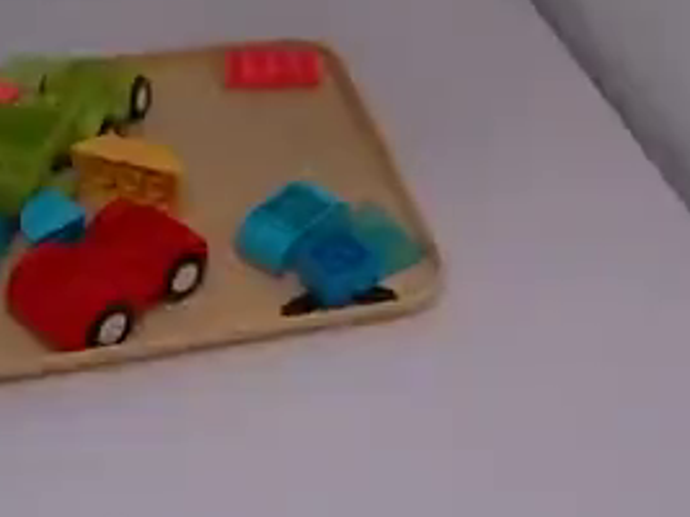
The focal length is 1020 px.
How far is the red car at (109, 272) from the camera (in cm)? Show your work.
Actual span ≈ 9.2 cm
Edges: (28, 328), (182, 224)
Span in pixels = sqrt((182 - 28)^2 + (328 - 224)^2) = 186 px
Depth = focal length * actual span / span in pixels = 1020 * 9.2 / 186 = 50.5 cm
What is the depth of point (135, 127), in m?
0.64
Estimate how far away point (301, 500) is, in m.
0.44
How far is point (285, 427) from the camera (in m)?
0.47
